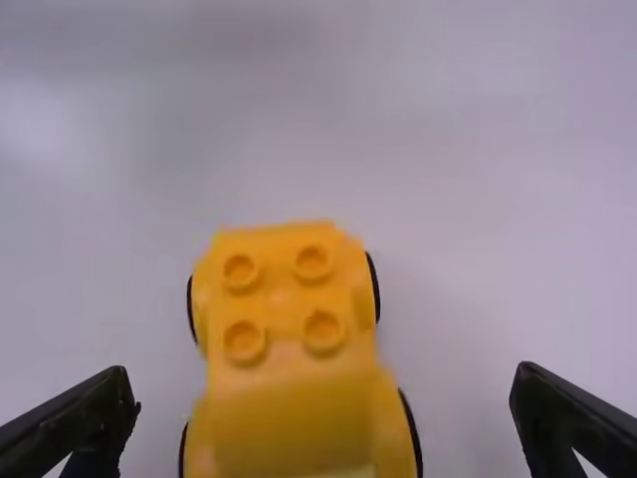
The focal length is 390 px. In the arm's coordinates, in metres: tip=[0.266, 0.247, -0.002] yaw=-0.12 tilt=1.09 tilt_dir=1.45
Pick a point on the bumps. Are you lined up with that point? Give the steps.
Bumps: at (244, 342)
Spot straight below the gripper: (322, 386)
Offset right in the image ~ -0.017 m
Offset up in the image ~ 0.004 m
Image right, in the arm's axes = (cos(yaw), sin(yaw)) = (cos(-0.12), sin(-0.12)) = (0.993, -0.120)
Image up, in the arm's axes = (-sin(yaw), cos(yaw)) = (0.120, 0.993)
Move = offset right * image right + offset up * image up = -0.017 * (0.993, -0.120) + 0.004 * (0.120, 0.993) = (-0.016, 0.006) m
Goal = tip + move = (0.266, 0.247) + (-0.016, 0.006) = (0.250, 0.253) m
Length of the move = sqrt((-0.016)**2 + 0.006**2) = 0.017 m
Lined up (within 0.02 m)? 0.017 < 0.02, so yes
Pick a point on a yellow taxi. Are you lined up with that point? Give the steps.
Yellow taxi: at (290, 310)
Spot straight below the gripper: (322, 386)
Offset right in the image ~ -0.006 m
Offset up in the image ~ 0.010 m
Image right, in the arm's axes = (cos(yaw), sin(yaw)) = (cos(-0.12), sin(-0.12)) = (0.993, -0.120)
Image up, in the arm's axes = (-sin(yaw), cos(yaw)) = (0.120, 0.993)
Move = offset right * image right + offset up * image up = -0.006 * (0.993, -0.120) + 0.010 * (0.120, 0.993) = (-0.005, 0.011) m
Goal = tip + move = (0.266, 0.247) + (-0.005, 0.011) = (0.261, 0.258) m
Length of the move = sqrt((-0.005)**2 + 0.011**2) = 0.012 m
Lined up (within 0.02 m)? 0.012 < 0.02, so yes
